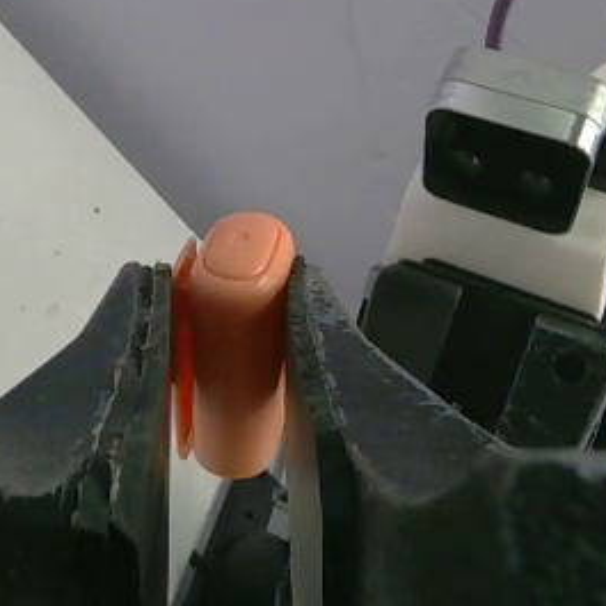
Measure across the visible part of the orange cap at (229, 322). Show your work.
Real size: about 4.1 cm
Edges: (220, 474), (237, 214)
Size in the image = sqrt((237 - 220)^2 + (474 - 214)^2) = 261 px
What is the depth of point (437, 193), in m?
0.245
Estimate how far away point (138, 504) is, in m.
0.083
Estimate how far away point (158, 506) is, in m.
0.103
